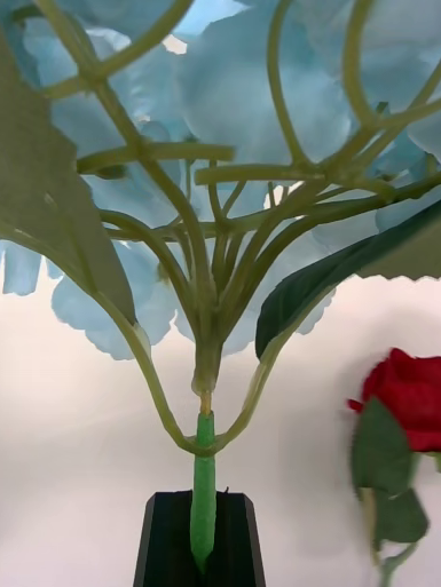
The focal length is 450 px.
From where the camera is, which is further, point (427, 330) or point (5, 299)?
point (427, 330)

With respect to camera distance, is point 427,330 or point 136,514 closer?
point 136,514

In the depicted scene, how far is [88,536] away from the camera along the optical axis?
0.939ft

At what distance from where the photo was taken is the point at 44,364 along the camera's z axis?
11.73 inches

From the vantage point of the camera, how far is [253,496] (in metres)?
0.310

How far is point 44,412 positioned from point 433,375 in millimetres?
252

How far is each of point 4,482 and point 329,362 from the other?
23.5 cm

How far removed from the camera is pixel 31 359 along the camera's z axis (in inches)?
11.68

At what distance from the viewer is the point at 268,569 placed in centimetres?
30.4

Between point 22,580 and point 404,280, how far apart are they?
1.109ft

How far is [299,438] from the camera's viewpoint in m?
0.323

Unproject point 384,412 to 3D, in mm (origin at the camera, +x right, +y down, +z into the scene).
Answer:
(103, 75, 287)

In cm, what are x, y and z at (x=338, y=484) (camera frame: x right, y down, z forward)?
(8.3, 13.5, 32.3)

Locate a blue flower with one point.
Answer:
(274, 76)

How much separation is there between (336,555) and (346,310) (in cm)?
17.1

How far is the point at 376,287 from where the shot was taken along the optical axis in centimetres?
35.4

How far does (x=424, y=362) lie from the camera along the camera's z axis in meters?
0.296
